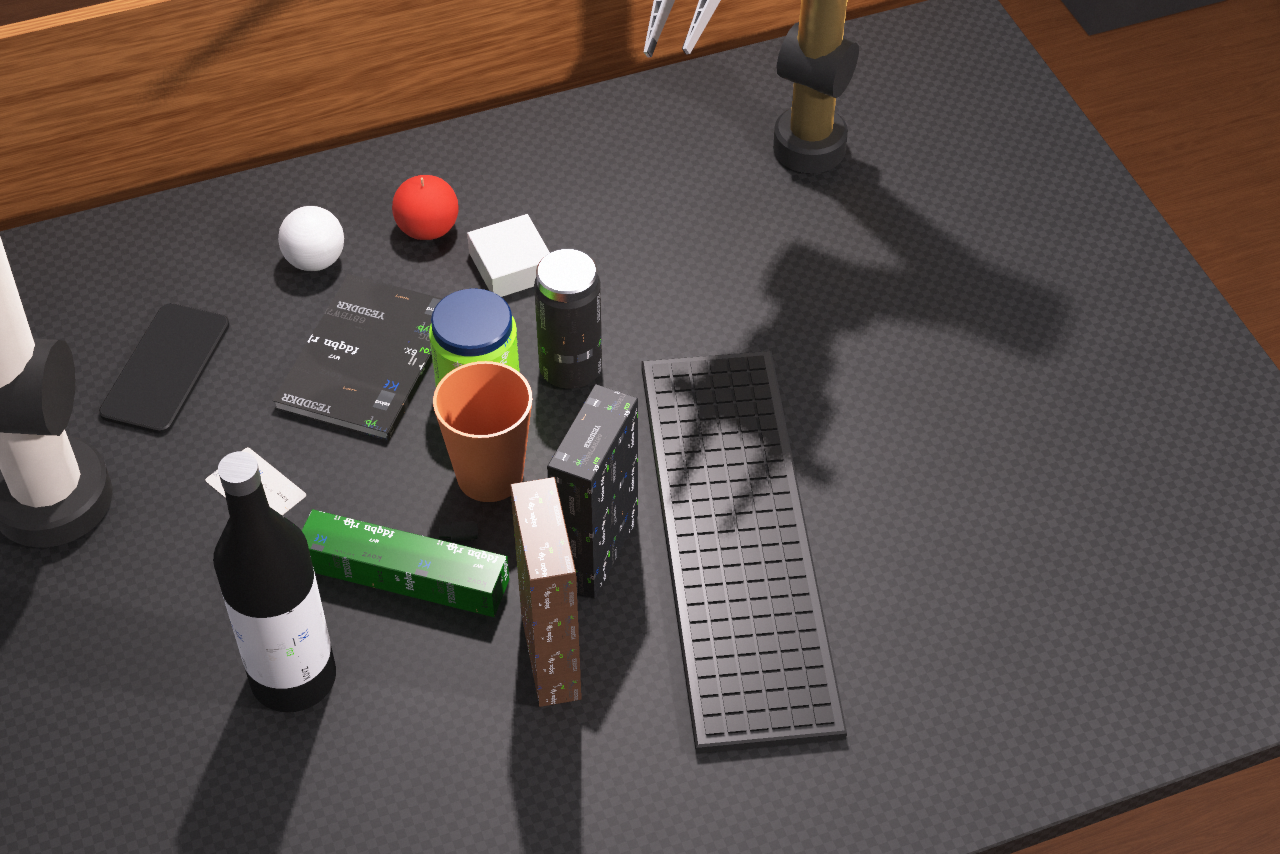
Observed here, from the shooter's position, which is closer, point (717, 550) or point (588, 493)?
point (588, 493)

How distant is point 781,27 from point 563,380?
68.7cm

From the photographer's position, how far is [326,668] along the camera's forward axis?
5.459ft

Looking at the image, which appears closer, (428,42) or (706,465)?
(706,465)

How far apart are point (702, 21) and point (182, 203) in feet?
2.273

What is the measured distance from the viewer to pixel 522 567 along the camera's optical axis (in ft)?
5.244

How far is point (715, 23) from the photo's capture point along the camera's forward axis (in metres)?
2.308

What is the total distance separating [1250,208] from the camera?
3.195m

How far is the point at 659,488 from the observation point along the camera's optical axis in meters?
1.812

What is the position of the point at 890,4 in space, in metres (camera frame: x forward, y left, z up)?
(2.389, -0.310, 0.523)

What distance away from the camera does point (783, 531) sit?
177.5cm

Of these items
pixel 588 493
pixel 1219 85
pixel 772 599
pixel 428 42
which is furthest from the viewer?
pixel 1219 85

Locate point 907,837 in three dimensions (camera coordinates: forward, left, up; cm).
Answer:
(160.3, -22.2, -34.1)

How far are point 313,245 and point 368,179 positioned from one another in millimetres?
161

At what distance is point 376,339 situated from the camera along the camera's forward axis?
1924 mm

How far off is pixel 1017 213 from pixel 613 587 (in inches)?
25.19

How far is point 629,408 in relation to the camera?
1.658m
